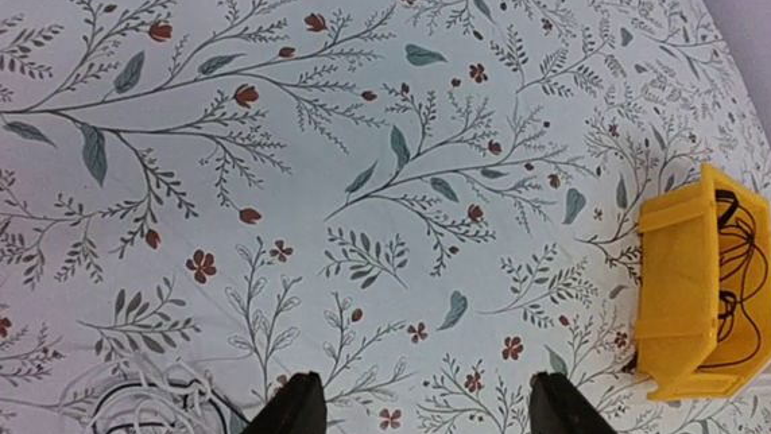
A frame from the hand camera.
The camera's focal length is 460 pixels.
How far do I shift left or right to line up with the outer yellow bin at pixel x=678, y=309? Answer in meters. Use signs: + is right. +0.185
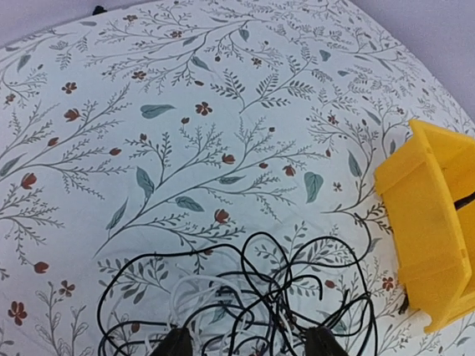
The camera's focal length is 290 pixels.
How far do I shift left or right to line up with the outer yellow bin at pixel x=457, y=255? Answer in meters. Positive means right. +0.152
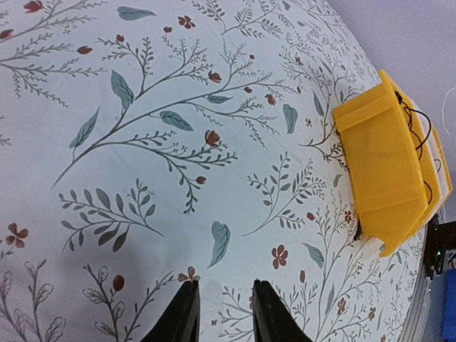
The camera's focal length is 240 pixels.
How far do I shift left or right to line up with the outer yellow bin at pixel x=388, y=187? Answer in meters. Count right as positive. +0.153
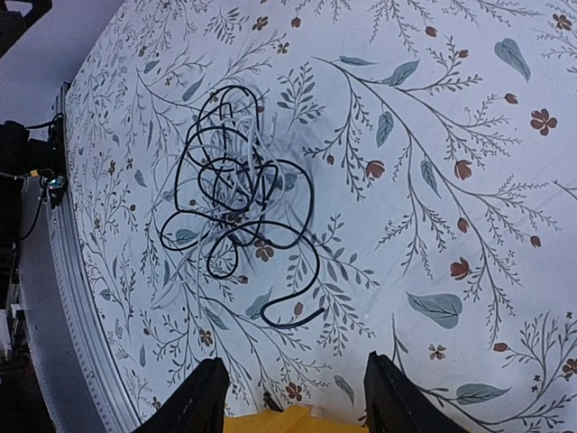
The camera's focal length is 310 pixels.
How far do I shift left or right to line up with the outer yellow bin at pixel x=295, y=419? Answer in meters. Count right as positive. +0.002
